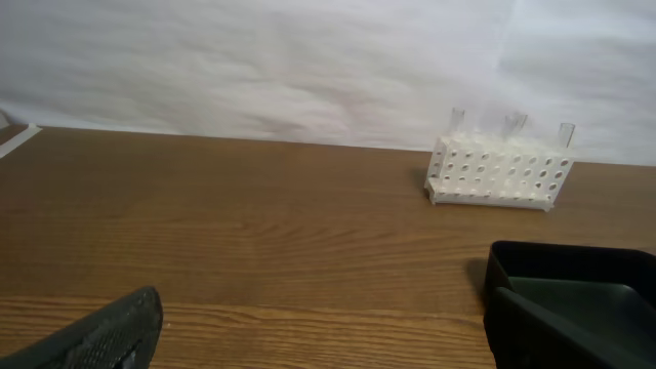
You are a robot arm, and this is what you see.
- From the fingertips, how far forward (along the gripper axis) is the rack at pixel x=498, y=176?
a) 61 centimetres b) 35 centimetres
- b) 35 centimetres
- How far is the rack at pixel x=498, y=176 displaced sideways from the gripper fingers?
a) left: 24 centimetres b) right: 24 centimetres
- b) right: 24 centimetres
